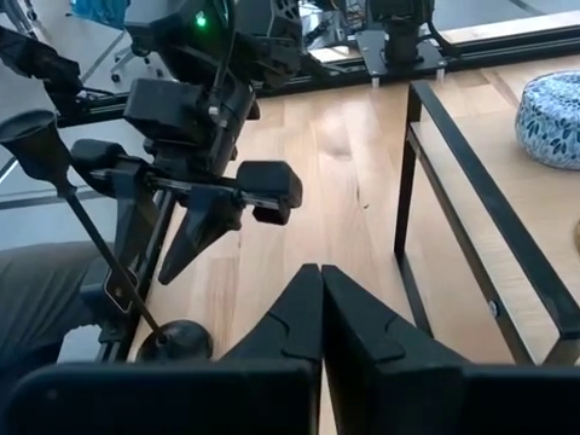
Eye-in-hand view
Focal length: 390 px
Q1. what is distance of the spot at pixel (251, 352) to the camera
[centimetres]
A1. about 6.0 centimetres

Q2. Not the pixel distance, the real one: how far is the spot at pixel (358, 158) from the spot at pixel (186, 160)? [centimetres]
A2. about 28.2 centimetres

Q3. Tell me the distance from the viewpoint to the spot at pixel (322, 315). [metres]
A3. about 0.075 metres

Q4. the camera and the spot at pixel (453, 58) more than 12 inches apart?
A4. yes

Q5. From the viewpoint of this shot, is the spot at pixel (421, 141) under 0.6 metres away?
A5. yes

